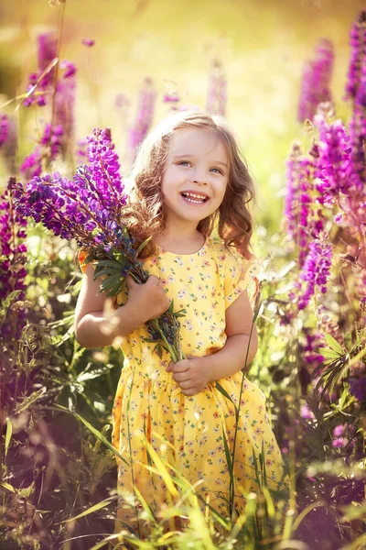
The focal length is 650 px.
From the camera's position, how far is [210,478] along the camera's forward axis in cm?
203

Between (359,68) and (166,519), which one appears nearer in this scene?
(166,519)

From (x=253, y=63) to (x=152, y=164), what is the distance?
794cm

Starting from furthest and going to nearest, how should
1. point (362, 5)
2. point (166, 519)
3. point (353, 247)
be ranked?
point (362, 5) > point (353, 247) > point (166, 519)

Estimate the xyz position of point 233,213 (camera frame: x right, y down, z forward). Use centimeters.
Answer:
(19, -23, 238)

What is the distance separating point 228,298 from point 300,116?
133 inches

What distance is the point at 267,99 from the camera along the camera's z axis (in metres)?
8.61

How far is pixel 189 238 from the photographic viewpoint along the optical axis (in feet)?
7.34

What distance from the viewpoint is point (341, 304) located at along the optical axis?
8.41 ft

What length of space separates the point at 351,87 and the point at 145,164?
6.23 feet

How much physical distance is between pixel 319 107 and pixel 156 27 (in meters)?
8.77

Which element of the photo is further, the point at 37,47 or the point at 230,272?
the point at 37,47

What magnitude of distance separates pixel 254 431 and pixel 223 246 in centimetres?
65

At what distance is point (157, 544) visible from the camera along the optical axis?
1.50m

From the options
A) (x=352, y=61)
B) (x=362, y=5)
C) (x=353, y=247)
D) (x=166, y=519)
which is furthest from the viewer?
(x=362, y=5)

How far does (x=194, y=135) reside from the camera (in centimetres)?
215

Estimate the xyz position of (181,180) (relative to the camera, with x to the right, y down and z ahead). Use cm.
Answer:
(0, -30, 209)

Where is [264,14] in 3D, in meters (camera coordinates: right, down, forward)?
(1.41, -4.47, 11.15)

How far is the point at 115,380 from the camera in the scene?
2670mm

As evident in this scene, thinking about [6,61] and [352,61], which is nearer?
[352,61]

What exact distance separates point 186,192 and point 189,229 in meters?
0.16

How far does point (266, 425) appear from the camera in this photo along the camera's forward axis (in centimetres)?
218

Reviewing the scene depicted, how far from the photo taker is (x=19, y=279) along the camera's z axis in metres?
2.34
